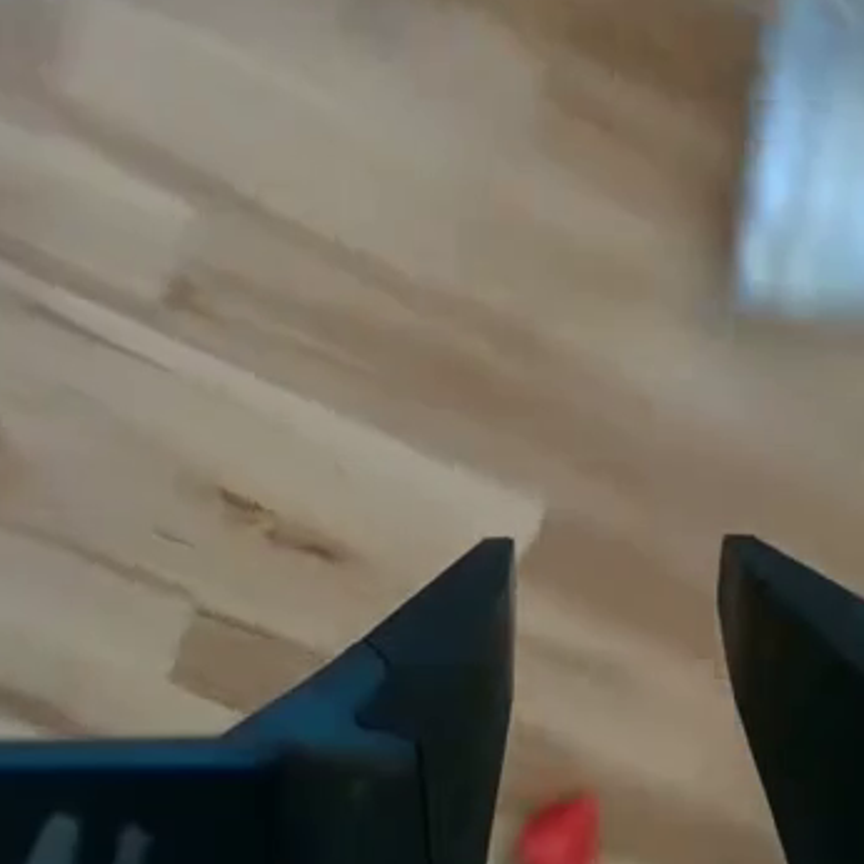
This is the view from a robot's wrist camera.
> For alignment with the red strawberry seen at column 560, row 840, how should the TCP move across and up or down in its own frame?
0.004 m left; 0.201 m down
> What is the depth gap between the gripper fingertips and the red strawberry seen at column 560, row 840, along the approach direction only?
0.143 m
